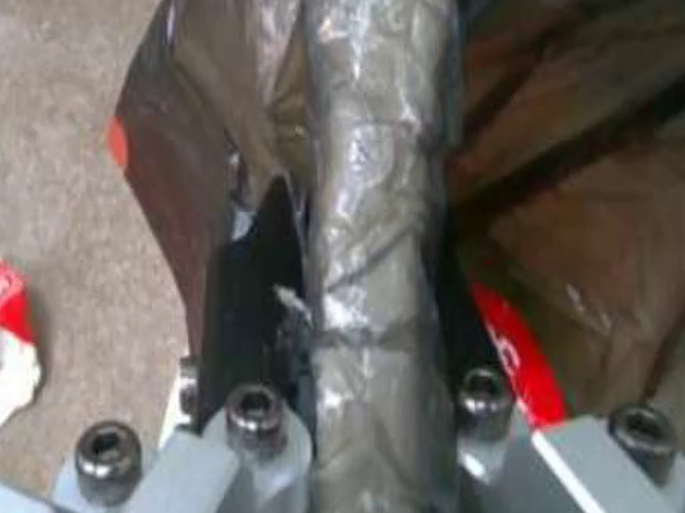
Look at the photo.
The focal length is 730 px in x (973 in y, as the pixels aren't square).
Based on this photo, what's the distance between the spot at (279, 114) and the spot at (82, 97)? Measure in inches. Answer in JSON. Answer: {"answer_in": 22.3}
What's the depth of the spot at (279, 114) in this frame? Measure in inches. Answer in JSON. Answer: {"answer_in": 5.6}
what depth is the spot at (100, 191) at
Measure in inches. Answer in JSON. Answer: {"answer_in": 24.0}
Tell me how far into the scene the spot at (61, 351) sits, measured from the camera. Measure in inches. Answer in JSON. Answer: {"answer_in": 21.4}
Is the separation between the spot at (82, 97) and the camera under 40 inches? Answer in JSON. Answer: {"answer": true}
